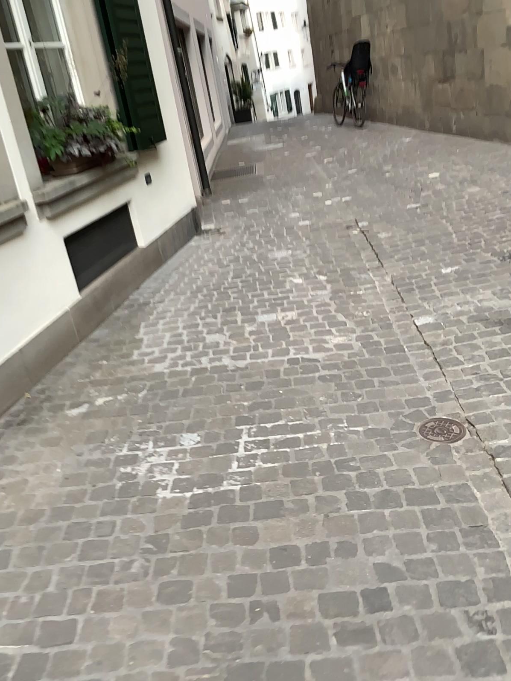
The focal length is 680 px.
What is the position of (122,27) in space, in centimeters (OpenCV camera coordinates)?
(-95, -224, 479)

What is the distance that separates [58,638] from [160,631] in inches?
11.2

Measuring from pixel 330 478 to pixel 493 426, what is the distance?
2.23 feet

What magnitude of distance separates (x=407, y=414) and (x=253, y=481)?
2.37ft

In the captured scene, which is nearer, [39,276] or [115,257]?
[39,276]

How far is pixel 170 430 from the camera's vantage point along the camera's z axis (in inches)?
113

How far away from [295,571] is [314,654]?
31 cm

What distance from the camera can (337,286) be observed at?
170 inches

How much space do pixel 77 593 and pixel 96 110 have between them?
319cm

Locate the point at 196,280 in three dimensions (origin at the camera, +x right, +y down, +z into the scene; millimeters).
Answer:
(-423, -432, 4805)

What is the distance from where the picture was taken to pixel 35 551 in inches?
87.6

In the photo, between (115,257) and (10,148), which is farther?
(115,257)

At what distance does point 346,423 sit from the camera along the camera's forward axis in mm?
2759

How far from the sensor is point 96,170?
14.0 ft

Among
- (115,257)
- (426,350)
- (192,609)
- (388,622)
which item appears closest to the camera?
(388,622)

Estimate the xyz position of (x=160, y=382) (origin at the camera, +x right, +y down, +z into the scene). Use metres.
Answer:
(-0.47, 0.20, 3.33)

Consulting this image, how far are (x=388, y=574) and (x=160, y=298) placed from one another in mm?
2916

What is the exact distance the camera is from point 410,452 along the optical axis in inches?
99.0

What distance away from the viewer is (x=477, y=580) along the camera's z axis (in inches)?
74.7

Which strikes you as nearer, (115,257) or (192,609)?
(192,609)

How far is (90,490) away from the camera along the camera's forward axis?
8.27ft

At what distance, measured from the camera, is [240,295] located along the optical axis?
4.36 metres

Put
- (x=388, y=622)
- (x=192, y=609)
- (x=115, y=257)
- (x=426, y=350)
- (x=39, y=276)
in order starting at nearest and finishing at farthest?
(x=388, y=622)
(x=192, y=609)
(x=426, y=350)
(x=39, y=276)
(x=115, y=257)
